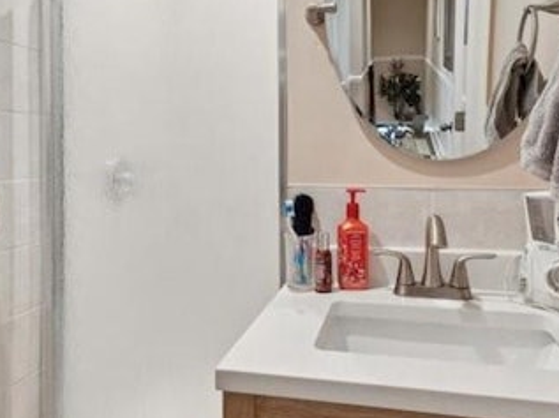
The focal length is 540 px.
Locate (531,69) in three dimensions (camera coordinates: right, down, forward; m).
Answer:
(0.57, -0.32, 1.21)

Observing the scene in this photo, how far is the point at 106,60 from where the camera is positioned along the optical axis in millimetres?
1528

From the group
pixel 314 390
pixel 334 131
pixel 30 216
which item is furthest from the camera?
pixel 30 216

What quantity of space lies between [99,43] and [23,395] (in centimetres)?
103

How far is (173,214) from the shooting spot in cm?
153

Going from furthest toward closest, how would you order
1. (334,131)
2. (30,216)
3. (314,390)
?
(30,216) → (334,131) → (314,390)

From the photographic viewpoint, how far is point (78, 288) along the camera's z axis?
5.38ft

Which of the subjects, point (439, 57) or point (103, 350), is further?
point (103, 350)

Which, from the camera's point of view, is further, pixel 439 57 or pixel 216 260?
pixel 216 260

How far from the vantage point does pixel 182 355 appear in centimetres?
158

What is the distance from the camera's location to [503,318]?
3.71 feet

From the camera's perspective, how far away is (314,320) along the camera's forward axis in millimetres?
1096

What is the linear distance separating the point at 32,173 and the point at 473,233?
1208 mm

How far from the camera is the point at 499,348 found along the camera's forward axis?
1.11 meters

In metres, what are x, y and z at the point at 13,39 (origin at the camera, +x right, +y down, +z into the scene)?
(-0.74, -0.47, 1.46)

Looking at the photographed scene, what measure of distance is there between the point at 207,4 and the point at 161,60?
0.20 m

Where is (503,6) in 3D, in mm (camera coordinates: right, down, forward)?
(517, -470, 1207)

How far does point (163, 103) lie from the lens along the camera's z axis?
150 centimetres

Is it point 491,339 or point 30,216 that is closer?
point 491,339

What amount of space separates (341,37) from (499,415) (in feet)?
2.90

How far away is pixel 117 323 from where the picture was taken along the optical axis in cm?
162

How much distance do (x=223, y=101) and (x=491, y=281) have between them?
2.62 ft

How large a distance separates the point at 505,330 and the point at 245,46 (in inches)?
35.6
